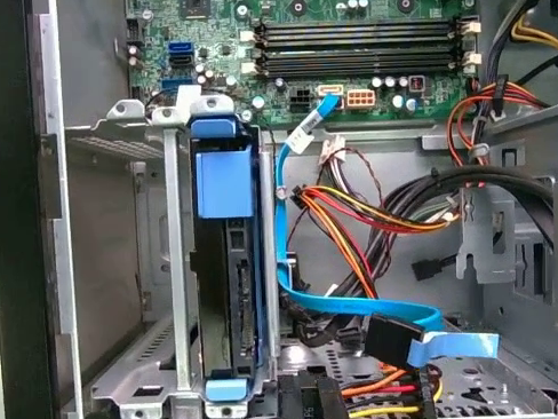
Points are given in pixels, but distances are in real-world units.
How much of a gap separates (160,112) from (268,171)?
0.049m

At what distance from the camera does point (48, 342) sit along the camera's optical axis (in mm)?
167

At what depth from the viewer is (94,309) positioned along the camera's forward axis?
9.41 inches

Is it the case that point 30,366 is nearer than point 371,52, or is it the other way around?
point 30,366

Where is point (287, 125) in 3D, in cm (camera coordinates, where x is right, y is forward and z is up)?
(0.6, 32.4, 6.0)

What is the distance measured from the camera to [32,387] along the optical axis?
0.548ft

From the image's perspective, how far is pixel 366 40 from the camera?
0.312m

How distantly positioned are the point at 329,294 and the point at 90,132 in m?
0.157

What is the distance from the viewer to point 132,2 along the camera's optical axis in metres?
0.318

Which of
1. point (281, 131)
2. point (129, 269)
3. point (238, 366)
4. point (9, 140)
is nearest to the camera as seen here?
point (9, 140)

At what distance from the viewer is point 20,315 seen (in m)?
0.166

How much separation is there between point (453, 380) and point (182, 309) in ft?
0.482

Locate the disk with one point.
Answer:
(231, 285)

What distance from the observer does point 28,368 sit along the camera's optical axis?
0.167 meters

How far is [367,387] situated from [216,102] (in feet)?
0.405

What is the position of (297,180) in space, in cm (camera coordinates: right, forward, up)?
(1.4, 33.0, 2.1)

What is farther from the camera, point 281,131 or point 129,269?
point 281,131

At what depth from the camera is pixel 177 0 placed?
0.318 meters
